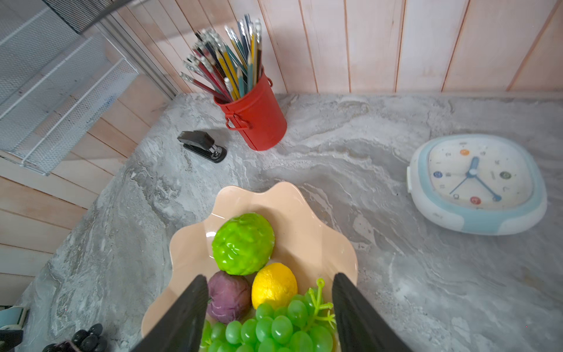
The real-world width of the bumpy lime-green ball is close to 7.3 cm.
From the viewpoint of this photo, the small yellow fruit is 20.6 cm away.
